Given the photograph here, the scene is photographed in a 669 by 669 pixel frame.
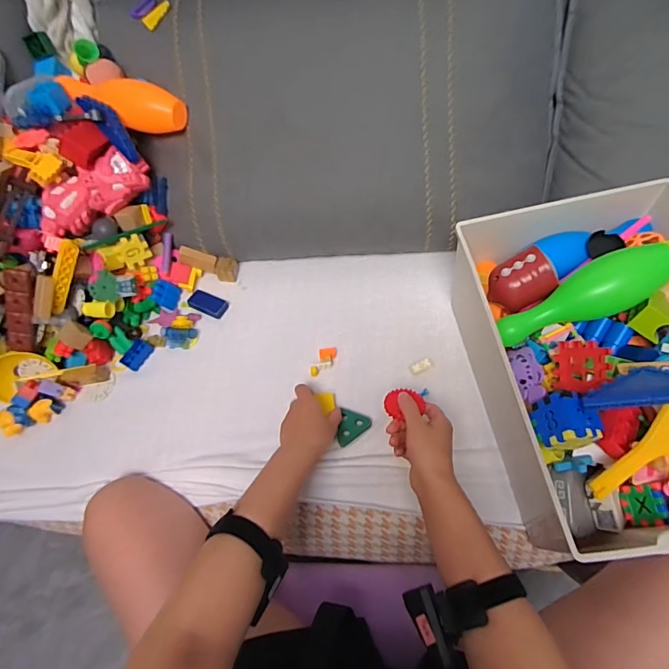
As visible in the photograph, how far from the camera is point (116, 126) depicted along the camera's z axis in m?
0.656

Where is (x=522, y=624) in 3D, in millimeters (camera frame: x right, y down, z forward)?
(157, 242, 349)

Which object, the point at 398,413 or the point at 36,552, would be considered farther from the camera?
the point at 36,552

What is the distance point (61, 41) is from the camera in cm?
72.7

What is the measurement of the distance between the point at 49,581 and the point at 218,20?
3.700 feet

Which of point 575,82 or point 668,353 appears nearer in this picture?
point 668,353

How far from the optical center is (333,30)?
666 millimetres

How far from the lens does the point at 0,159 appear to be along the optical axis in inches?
25.67

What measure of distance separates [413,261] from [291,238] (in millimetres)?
208

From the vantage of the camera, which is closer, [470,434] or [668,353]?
[668,353]

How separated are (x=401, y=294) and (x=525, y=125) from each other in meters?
0.317

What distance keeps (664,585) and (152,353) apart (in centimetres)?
73.5

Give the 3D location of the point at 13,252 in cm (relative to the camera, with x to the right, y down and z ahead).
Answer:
(-46.5, -11.8, 67.2)

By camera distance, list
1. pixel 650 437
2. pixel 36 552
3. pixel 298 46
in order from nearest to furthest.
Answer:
pixel 650 437
pixel 298 46
pixel 36 552

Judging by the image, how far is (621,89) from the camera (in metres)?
0.607

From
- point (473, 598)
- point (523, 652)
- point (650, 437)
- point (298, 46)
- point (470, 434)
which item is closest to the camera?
point (523, 652)

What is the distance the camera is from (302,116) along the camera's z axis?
69.5cm

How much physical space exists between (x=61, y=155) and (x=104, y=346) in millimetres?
277

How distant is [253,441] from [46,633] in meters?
0.723

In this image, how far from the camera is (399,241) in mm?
734

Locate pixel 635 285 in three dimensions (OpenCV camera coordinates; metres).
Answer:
(0.334, -0.054, 0.467)

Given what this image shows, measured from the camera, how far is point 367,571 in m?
0.607

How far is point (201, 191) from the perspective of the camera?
690mm
